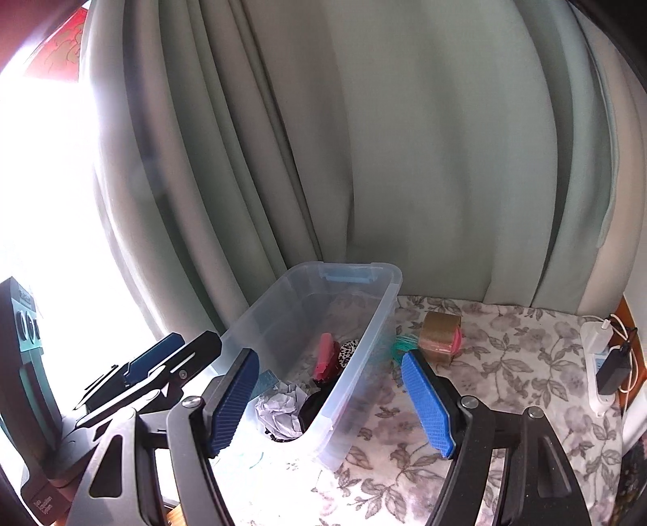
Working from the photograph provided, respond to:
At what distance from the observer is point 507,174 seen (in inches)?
10.27

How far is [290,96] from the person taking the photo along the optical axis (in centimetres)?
34.7

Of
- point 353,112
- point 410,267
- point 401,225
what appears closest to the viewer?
point 353,112

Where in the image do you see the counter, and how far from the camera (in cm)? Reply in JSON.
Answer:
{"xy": [506, 364], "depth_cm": 32.1}

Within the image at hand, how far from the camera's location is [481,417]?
0.062 m

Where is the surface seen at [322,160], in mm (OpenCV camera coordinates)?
(-10, -224, 413)

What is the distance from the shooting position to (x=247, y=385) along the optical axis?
0.328ft

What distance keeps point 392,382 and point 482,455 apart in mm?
353

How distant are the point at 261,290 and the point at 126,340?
0.873 feet

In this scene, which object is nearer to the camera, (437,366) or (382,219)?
(437,366)

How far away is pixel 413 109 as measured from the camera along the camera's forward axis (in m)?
0.275

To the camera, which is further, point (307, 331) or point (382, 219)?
point (307, 331)

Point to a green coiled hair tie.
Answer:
(404, 348)

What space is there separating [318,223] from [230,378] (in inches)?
17.63

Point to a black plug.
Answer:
(614,372)

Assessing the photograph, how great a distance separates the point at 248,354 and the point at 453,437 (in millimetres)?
93

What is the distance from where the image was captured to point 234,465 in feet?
0.982

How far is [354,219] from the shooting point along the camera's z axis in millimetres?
470

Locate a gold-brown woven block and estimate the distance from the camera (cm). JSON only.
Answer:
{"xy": [441, 336], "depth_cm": 33.8}

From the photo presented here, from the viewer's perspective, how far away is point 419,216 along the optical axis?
391 mm

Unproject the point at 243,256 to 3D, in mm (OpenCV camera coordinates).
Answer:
(-146, -48, 414)
